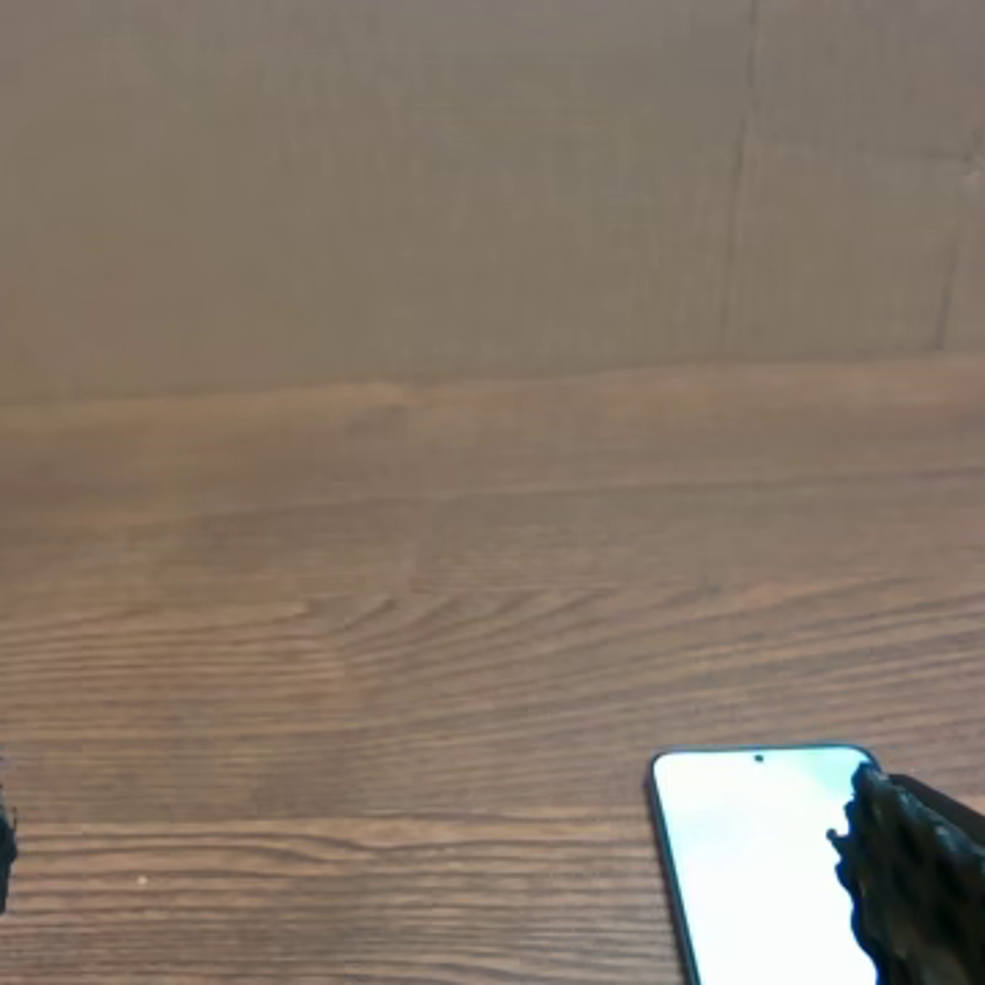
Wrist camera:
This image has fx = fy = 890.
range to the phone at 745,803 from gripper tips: 23.6 centimetres
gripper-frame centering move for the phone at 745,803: right 10.4 centimetres / down 15.0 centimetres
